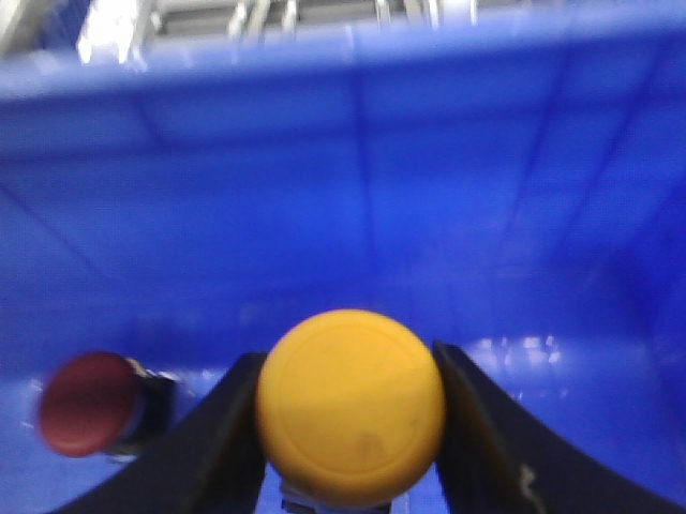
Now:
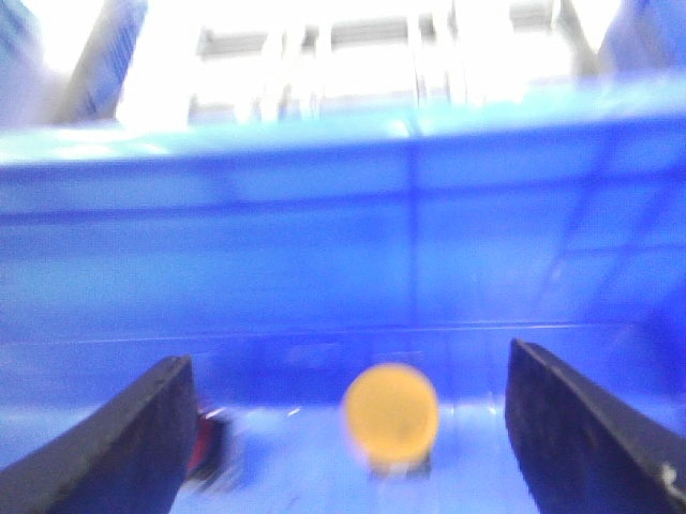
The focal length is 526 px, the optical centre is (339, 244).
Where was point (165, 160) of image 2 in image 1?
[82, 92]
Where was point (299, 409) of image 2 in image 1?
hidden
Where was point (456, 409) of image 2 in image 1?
hidden
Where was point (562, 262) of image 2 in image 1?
[524, 202]
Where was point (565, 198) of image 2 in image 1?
[522, 130]
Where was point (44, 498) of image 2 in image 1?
on the gripper
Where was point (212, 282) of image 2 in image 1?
[156, 235]
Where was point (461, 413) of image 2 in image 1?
hidden
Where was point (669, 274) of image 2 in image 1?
[630, 212]
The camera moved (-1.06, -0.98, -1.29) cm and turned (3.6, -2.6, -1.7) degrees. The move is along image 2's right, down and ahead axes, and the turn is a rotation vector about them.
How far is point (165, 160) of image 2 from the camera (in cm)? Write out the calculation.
Match in image 1: (82, 92)
Lens distortion: small
Corrected for the turn = (82, 92) rotated by (-3.6, 2.6, 1.7) degrees = (119, 123)
Shift in x = 119 - 165 = -46 px
Pixels from centre = 119 - 339 = -220 px
Depth = (focal length * move right - pixels from centre * move ahead) / shift = (526 * (-1.06) - (-220) * (-1.29)) / (-46) = (-557.56 - 283.8) / (-46) = -841.36 / (-46) = 18.3 cm
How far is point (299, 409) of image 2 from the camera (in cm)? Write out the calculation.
Match in image 1: hidden, so can't triangulate
Depth ~ 29.8 cm
